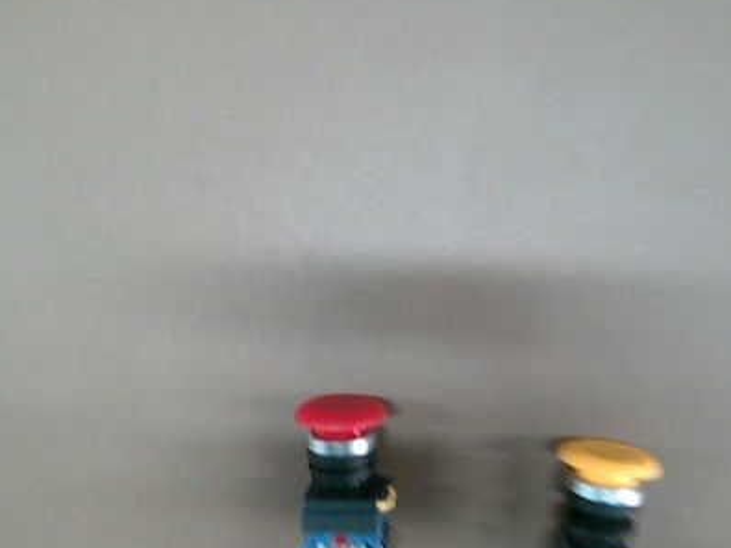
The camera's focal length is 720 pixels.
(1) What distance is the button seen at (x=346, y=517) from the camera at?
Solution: about 0.291 metres
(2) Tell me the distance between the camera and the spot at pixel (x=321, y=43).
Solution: about 0.314 metres
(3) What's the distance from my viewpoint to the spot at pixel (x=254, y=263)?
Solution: about 0.321 metres
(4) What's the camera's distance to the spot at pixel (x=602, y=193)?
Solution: about 0.303 metres
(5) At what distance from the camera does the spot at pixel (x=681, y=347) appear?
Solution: about 0.302 metres
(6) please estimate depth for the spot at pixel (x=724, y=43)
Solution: about 0.296 metres
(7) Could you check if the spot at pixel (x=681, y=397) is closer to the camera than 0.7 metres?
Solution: yes
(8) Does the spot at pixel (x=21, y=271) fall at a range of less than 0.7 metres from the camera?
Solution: yes
